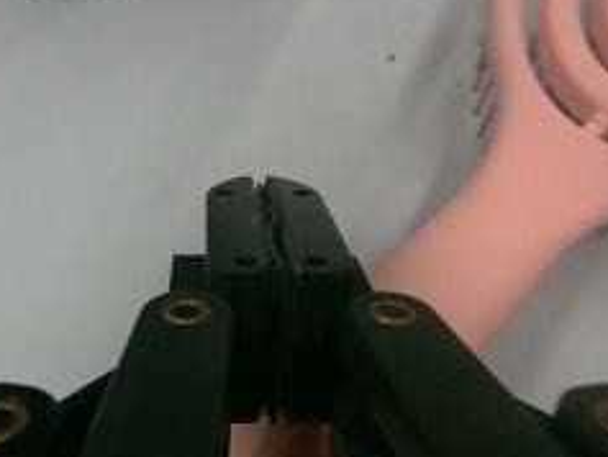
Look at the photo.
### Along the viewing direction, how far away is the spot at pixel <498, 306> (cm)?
9.5 cm.

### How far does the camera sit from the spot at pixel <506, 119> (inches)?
4.6 in.

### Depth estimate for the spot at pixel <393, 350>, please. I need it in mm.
69 mm.

